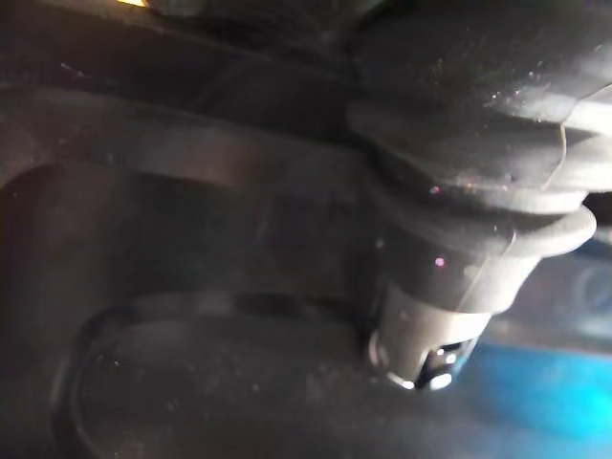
Query: Which is further into the scene, the point at (146, 49) or the point at (58, 167)?
(A) the point at (58, 167)
(B) the point at (146, 49)
Result: A
Query: Depth of the point at (429, 120) from the viewer?
(A) 61 millimeters
(B) 33 millimeters
(C) 18 millimeters
(D) 111 millimeters
Result: A
Query: Find the real distance, not the image one, between the point at (279, 132) and the point at (295, 119). No need to be exact.
Result: 7 millimeters.
Query: Judging from the image, how far is the point at (54, 434) from the point at (58, 167)?
(A) 209 millimeters
(B) 95 millimeters
Result: B
